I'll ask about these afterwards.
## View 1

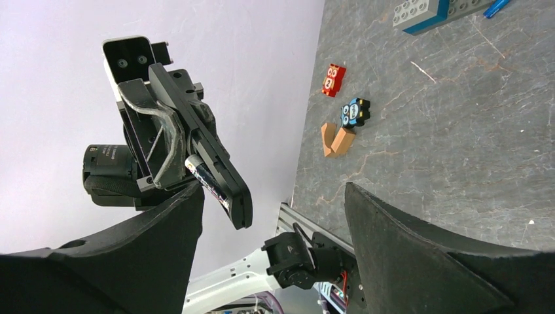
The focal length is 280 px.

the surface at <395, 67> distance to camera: 49 centimeters
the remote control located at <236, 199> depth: 14 centimeters
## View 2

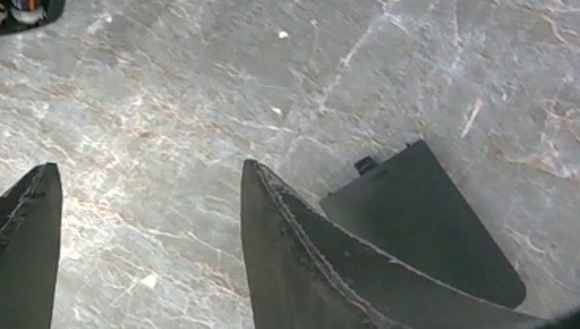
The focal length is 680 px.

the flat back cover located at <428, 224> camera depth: 22 centimeters
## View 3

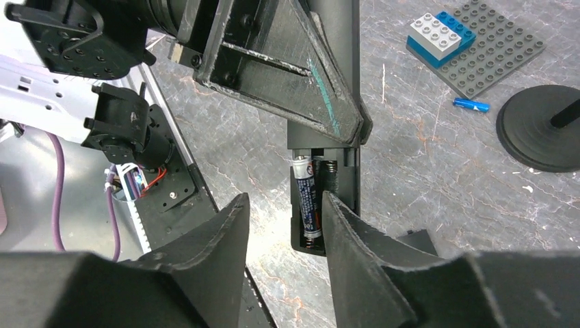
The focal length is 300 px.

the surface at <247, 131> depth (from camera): 47 centimeters
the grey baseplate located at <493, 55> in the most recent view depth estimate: 41 centimeters
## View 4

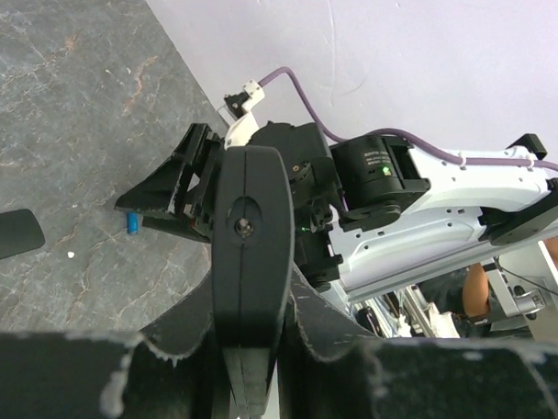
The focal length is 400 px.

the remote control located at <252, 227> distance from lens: 7 centimeters
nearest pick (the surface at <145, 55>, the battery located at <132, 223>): the battery located at <132, 223>
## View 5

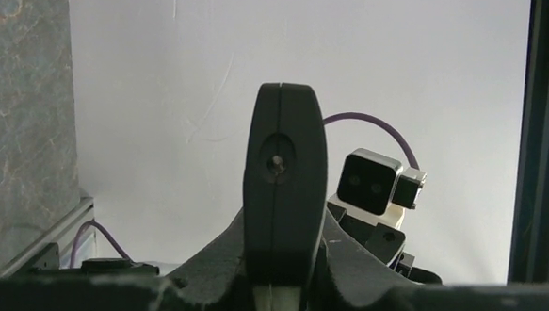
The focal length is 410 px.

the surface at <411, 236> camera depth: 91 centimeters
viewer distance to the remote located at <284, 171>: 7 centimeters
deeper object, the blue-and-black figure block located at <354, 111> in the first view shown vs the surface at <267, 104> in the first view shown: the surface at <267, 104> in the first view shown
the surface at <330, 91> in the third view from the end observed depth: 14 centimeters
